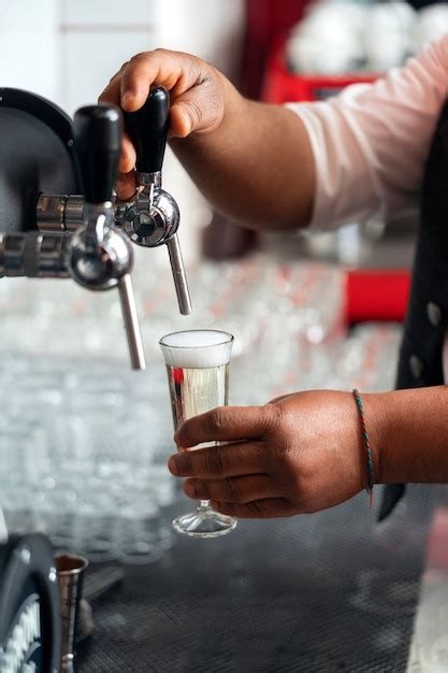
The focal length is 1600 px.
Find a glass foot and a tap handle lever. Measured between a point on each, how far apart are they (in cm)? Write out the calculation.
Glass foot: pixel (204, 524), depth ≈ 134.4 cm
Tap handle lever: pixel (98, 149), depth ≈ 108.6 cm
Offset across the image ≈ 29.2 cm
Depth offset = 134.4 − 108.6 = 25.8 cm
Distance = √(offset across the image² + depth offset²) = √(29.2² + 25.8²) = 39.0 cm
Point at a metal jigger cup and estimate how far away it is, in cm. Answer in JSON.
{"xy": [69, 602], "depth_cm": 133.3}
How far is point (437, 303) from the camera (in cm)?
164.5
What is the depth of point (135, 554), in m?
1.603
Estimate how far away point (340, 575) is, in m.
1.544
